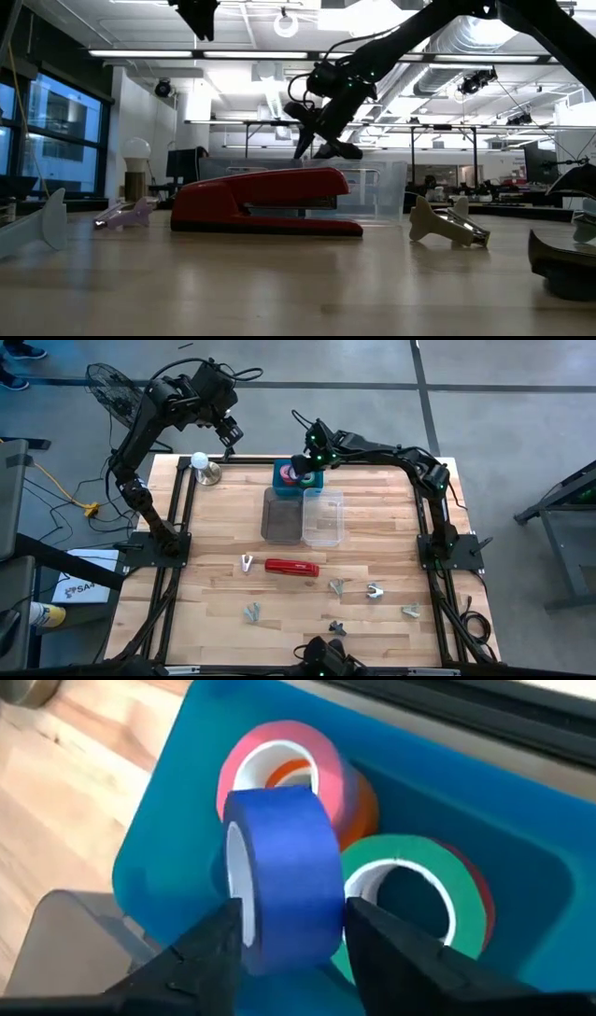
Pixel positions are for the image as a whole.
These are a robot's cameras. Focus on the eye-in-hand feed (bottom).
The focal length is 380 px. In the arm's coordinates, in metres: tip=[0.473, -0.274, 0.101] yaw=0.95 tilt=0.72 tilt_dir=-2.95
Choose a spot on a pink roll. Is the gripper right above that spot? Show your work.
Pink roll: pixel (278, 758)
Spot straight below the gripper: (299, 910)
Gap right in the picture ≈ -0.034 m
Gap up in the picture ≈ 0.065 m
Picture right, in the arm's axes = (cos(yaw), sin(yaw)) = (cos(0.95), sin(0.95)) = (0.582, 0.813)
Picture up, in the arm's axes = (-sin(yaw), cos(yaw)) = (-0.813, 0.582)
Move = gap right × picture right + gap up × picture up = -0.034 × (0.582, 0.813) + 0.065 × (-0.813, 0.582) = (-0.073, 0.010) m
Goal = tip + move = (0.473, -0.274) + (-0.073, 0.010) = (0.400, -0.264) m
Distance to move = √((-0.073)² + 0.010²) = 0.074 m
Lined up (within 0.02 m)? 0.074 ≥ 0.02, so no
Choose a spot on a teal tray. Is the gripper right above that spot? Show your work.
Teal tray: pixel (540, 941)
Spot straight below the gripper: (299, 910)
Gap right in the picture ≈ 0.061 m
Gap up in the picture ≈ -0.015 m
Picture right, in the arm's axes = (cos(yaw), sin(yaw)) = (cos(0.95), sin(0.95)) = (0.582, 0.813)
Picture up, in the arm's axes = (-sin(yaw), cos(yaw)) = (-0.813, 0.582)
Move = gap right × picture right + gap up × picture up = 0.061 × (0.582, 0.813) + (-0.015) × (-0.813, 0.582) = (0.048, 0.041) m
Goal = tip + move = (0.473, -0.274) + (0.048, 0.041) = (0.521, -0.233) m
Distance to move = √(0.048² + 0.041²) = 0.063 m
Lined up (within 0.02 m)? 0.063 ≥ 0.02, so no
